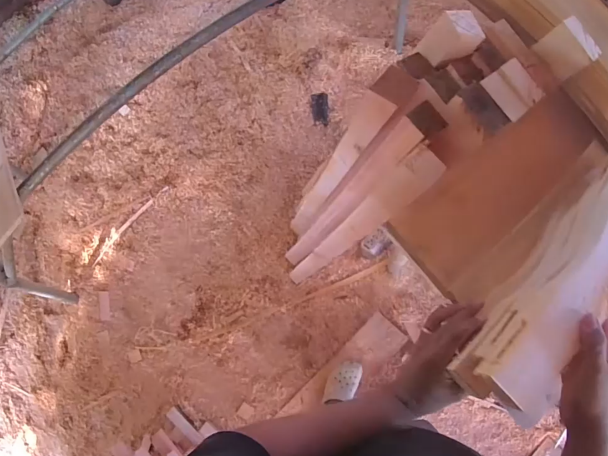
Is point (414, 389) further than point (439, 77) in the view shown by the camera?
No

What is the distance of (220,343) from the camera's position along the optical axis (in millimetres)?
1439

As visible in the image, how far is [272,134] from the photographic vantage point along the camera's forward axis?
166.3cm

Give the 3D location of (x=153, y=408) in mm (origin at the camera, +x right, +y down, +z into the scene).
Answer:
(-625, 727, 1350)

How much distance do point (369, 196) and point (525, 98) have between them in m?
0.32

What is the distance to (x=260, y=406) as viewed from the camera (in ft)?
4.39

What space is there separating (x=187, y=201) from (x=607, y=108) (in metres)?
1.53

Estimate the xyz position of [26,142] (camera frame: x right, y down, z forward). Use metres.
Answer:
(-1.617, -0.504, 1.749)

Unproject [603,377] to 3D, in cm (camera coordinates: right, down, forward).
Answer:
(29.7, 14.8, 27.2)

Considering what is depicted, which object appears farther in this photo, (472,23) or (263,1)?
(263,1)

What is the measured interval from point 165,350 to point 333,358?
26.80 inches

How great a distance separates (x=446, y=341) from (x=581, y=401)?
18.0 centimetres

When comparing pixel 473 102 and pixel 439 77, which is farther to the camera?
pixel 439 77

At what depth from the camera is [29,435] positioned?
131.6 centimetres

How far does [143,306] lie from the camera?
4.907 feet

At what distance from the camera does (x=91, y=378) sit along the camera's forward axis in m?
1.41

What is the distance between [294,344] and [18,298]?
4.718ft

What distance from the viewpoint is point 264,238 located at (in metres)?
1.57

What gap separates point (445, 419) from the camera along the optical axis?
1.28 meters

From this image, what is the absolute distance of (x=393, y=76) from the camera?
0.52m

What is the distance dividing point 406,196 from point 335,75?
1.39 metres
